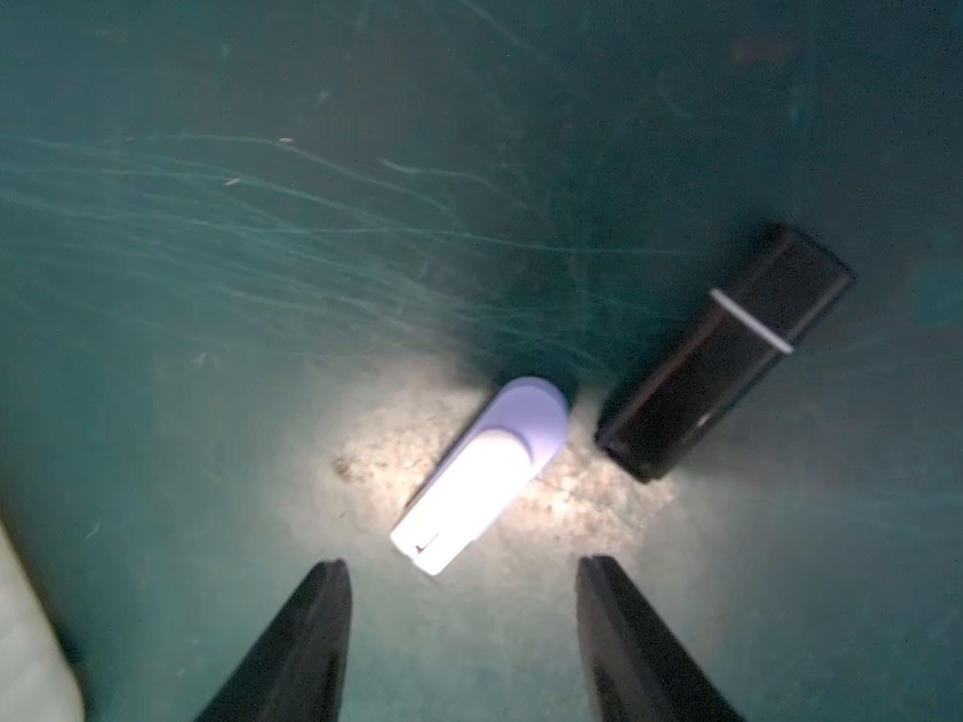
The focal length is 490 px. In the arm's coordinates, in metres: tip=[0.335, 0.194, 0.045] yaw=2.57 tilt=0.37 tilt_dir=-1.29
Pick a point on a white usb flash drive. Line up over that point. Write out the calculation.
White usb flash drive: pixel (478, 476)
Spot straight below the gripper: (486, 510)
Gap right in the picture ≈ -0.002 m
Gap up in the picture ≈ 0.009 m
Picture right, in the arm's axes = (cos(yaw), sin(yaw)) = (cos(2.57), sin(2.57)) = (-0.841, 0.541)
Picture up, in the arm's axes = (-sin(yaw), cos(yaw)) = (-0.541, -0.841)
Move = gap right × picture right + gap up × picture up = -0.002 × (-0.841, 0.541) + 0.009 × (-0.541, -0.841) = (-0.003, -0.009) m
New position = tip + move = (0.335, 0.194) + (-0.003, -0.009) = (0.332, 0.185) m
Distance to move = √((-0.003)² + (-0.009)²) = 0.009 m
Lined up before moving (within 0.02 m)? 0.009 < 0.02, so yes
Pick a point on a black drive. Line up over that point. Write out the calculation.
Black drive: pixel (728, 352)
Spot straight below the gripper: (486, 510)
Gap right in the picture ≈ 0.048 m
Gap up in the picture ≈ 0.043 m
Picture right, in the arm's axes = (cos(yaw), sin(yaw)) = (cos(2.57), sin(2.57)) = (-0.841, 0.541)
Picture up, in the arm's axes = (-sin(yaw), cos(yaw)) = (-0.541, -0.841)
Move = gap right × picture right + gap up × picture up = 0.048 × (-0.841, 0.541) + 0.043 × (-0.541, -0.841) = (-0.064, -0.010) m
New position = tip + move = (0.335, 0.194) + (-0.064, -0.010) = (0.271, 0.184) m
Distance to move = √((-0.064)² + (-0.010)²) = 0.065 m
Lined up before moving (within 0.02 m)? 0.065 ≥ 0.02, so no
